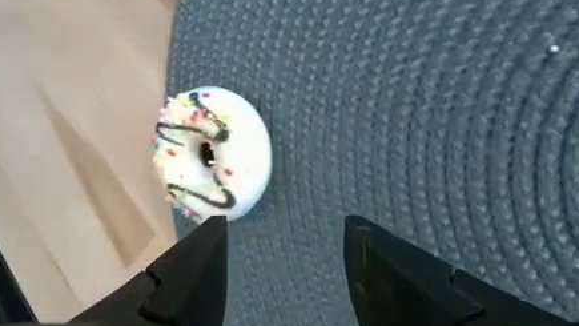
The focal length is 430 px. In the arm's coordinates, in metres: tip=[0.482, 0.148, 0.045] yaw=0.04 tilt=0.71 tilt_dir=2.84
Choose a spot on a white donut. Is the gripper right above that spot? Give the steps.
White donut: pixel (210, 153)
Where the gripper would land: (360, 201)
Error right in the image ≈ -0.064 m
Error up in the image ≈ 0.012 m
Image right, in the arm's axes = (cos(yaw), sin(yaw)) = (cos(0.04), sin(0.04)) = (0.999, 0.040)
Image up, in the arm's axes = (-sin(yaw), cos(yaw)) = (-0.040, 0.999)
Move = error right × image right + error up × image up = -0.064 × (0.999, 0.040) + 0.012 × (-0.040, 0.999) = (-0.064, 0.009) m
New position = tip + move = (0.482, 0.148) + (-0.064, 0.009) = (0.418, 0.157) m
Length of the move = √((-0.064)² + 0.009²) = 0.065 m
Lined up (within 0.02 m)? 0.065 ≥ 0.02, so no
